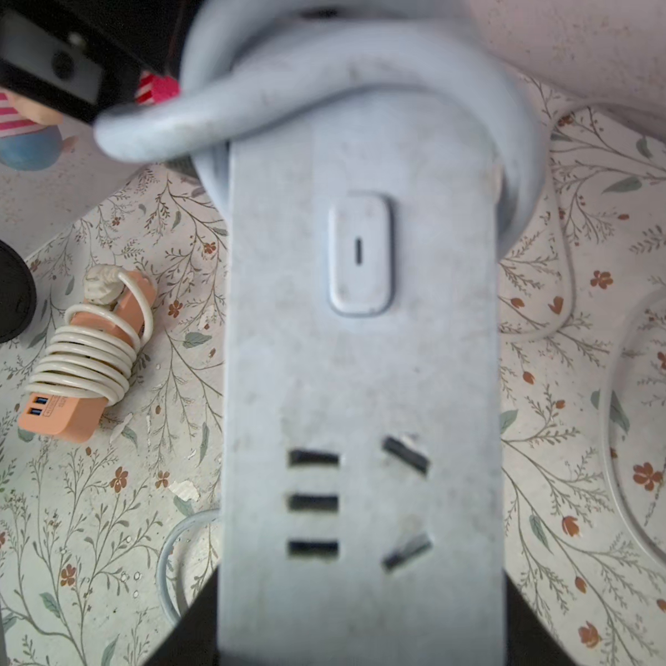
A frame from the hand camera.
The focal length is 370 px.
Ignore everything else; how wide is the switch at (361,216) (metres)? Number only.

0.010

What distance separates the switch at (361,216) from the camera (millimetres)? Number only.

61

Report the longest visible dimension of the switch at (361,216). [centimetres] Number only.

1.9

